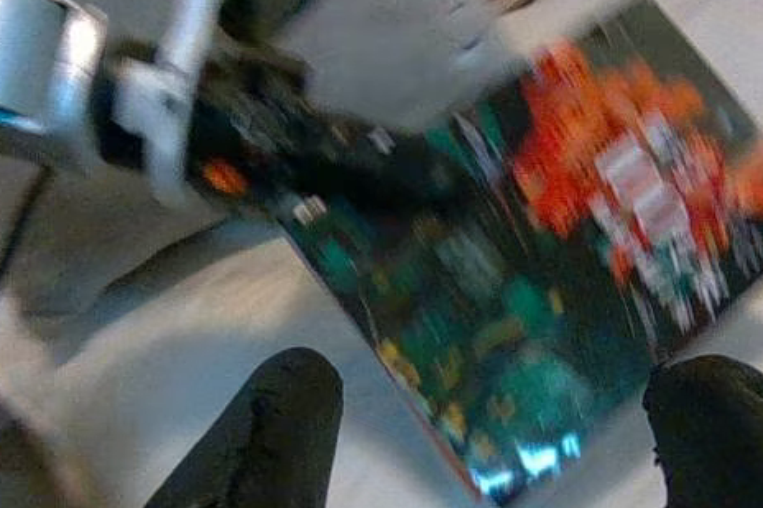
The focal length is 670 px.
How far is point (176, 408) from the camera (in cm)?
37.5
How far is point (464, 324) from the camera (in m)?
0.275
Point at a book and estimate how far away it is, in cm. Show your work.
Pixel: (637, 201)
Edges: (470, 103), (654, 362)
Size in the image = √((654 − 470)² + (362 − 103)²) = 318 px
Real size ≈ 13.8 cm
Depth = focal length × real size ÷ size in the image = 670 × 13.8 ÷ 318 = 29.1 cm
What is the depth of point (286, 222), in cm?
26.5
